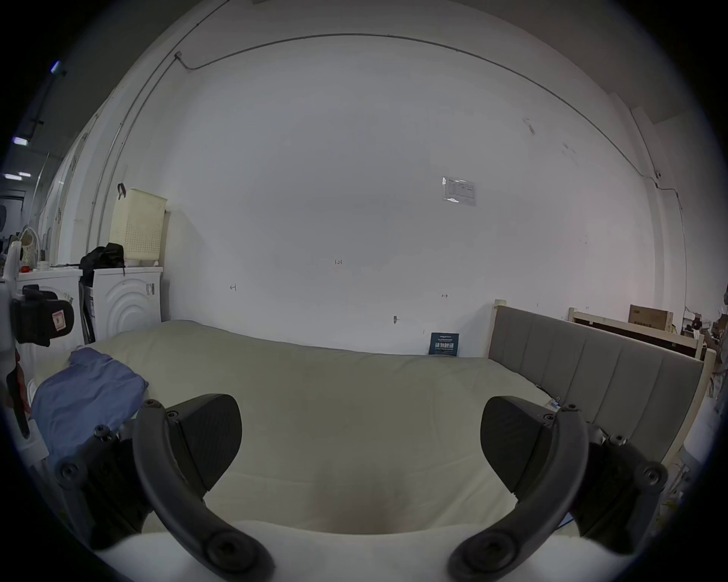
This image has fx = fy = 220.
1. depth from camera for the surface at (469, 194)
a) 113 centimetres b) 160 centimetres
a) 113 centimetres
2. i need the depth for the surface at (200, 184)
a) 26 centimetres b) 110 centimetres c) 54 centimetres d) 13 centimetres
b) 110 centimetres
3. How much farther from the camera is the surface at (363, 172) than the surface at (268, 379)?
a) 44 centimetres b) 30 centimetres
a) 44 centimetres
4. Checking: how far is the surface at (346, 159) from my camera right now?
a) 110 centimetres b) 180 centimetres
a) 110 centimetres
5. What distance is the surface at (315, 148) from the camera at?
a) 109 centimetres b) 224 centimetres c) 457 centimetres
a) 109 centimetres
